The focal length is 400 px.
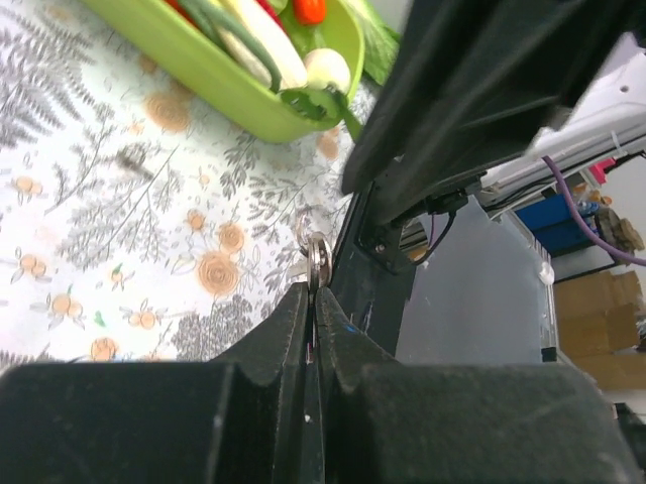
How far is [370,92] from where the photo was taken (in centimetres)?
67.5

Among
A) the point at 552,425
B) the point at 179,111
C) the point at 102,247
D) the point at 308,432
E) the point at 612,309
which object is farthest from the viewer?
the point at 612,309

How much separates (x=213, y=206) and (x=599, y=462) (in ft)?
1.262

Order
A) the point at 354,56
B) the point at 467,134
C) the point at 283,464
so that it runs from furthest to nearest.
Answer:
the point at 354,56 → the point at 467,134 → the point at 283,464

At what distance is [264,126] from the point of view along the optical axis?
427 mm

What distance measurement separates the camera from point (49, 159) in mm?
307

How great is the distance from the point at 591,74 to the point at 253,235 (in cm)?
31.5

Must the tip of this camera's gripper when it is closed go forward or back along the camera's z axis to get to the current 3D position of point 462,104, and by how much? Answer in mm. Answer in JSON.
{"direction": "back", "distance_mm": 31}

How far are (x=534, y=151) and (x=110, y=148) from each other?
1.451ft

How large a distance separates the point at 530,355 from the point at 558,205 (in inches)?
80.36

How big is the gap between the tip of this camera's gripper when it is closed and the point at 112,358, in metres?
0.211

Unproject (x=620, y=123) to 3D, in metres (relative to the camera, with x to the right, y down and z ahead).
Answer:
(0.319, -0.128, 0.409)

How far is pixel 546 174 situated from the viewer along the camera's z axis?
0.750 metres

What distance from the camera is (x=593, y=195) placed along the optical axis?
244.7 centimetres

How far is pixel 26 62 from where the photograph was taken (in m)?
0.322

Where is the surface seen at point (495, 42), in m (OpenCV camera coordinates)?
(0.053, -0.059, 0.115)

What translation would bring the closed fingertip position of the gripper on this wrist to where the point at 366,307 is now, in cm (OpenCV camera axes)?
(6.4, 5.7, 33.2)

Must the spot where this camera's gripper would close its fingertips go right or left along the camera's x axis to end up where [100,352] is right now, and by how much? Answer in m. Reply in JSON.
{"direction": "left", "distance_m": 0.154}

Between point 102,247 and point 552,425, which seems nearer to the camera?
point 552,425

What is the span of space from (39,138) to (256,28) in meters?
0.232

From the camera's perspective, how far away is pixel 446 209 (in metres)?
0.497

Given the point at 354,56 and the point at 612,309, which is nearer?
the point at 354,56

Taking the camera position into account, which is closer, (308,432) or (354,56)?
(308,432)

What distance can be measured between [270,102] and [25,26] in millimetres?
213

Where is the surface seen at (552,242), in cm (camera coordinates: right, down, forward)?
(139.6, -1.8, 230.6)

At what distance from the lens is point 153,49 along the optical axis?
381 millimetres

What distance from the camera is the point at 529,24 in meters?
0.111
